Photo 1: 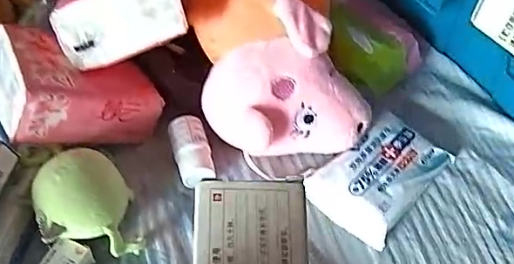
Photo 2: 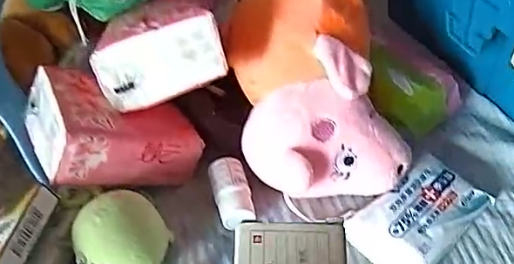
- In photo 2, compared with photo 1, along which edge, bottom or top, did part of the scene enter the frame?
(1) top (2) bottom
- (1)
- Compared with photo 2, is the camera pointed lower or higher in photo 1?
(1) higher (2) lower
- (2)
